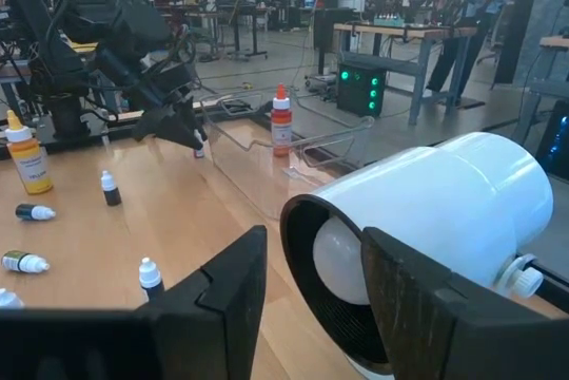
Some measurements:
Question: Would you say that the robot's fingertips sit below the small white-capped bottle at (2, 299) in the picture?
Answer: No.

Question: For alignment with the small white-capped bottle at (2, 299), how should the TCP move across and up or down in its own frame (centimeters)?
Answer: It's 22.2 centimeters to the left and 11.2 centimeters down.

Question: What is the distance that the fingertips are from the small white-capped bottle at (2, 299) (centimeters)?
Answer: That's about 27.4 centimeters.

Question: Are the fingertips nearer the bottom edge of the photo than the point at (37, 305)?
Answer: No.

